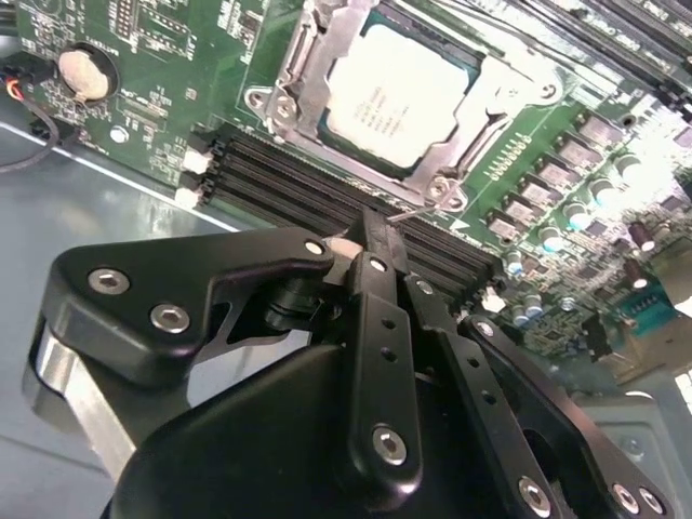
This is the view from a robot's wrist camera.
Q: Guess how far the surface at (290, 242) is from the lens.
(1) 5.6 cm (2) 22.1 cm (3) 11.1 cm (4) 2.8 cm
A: 3
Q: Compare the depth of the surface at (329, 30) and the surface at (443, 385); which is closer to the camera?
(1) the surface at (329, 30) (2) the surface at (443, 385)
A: 2
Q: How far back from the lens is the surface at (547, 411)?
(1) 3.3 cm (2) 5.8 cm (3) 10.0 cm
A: 3
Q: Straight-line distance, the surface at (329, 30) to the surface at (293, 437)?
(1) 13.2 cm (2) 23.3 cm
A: 1
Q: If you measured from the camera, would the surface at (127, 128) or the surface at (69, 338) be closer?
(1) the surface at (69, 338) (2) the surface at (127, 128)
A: 1
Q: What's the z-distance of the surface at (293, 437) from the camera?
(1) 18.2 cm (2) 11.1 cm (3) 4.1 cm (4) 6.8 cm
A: 4
